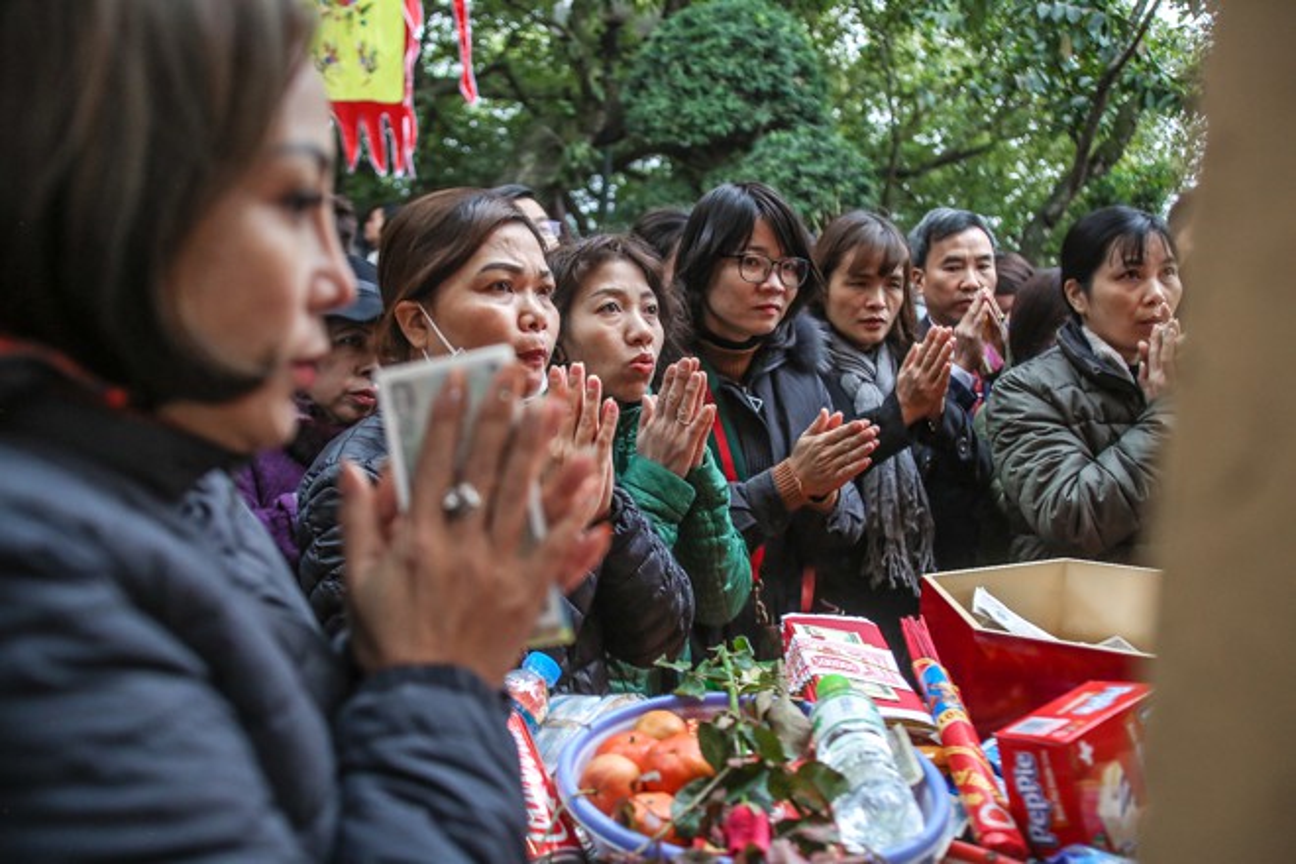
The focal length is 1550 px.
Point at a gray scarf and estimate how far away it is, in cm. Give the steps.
Location: (886, 478)
Opposite edges: (831, 328), (916, 594)
Size in pixels = sqrt((916 - 831)^2 + (594 - 328)^2) = 279 px
Real size: about 49.8 cm
Distance from the camera = focal length * real size / size in pixels = 1550 * 49.8 / 279 = 276.7 cm
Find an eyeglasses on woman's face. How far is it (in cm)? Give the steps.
Location: (768, 266)
Opposite edges: (723, 256), (808, 273)
Size in pixels = sqrt((808 - 723)^2 + (273 - 256)^2) = 87 px
Real size: about 14.8 cm
Distance from the camera = focal length * real size / size in pixels = 1550 * 14.8 / 87 = 263.7 cm
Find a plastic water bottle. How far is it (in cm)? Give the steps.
Location: (863, 768)
Opposite edges: (829, 676), (890, 847)
Size in pixels = sqrt((890 - 829)^2 + (847 - 676)^2) = 182 px
Real size: about 16.8 cm
Distance from the camera = focal length * real size / size in pixels = 1550 * 16.8 / 182 = 143.1 cm
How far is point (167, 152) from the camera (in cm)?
110.0
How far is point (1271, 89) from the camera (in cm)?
106.5
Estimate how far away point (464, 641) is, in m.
1.192
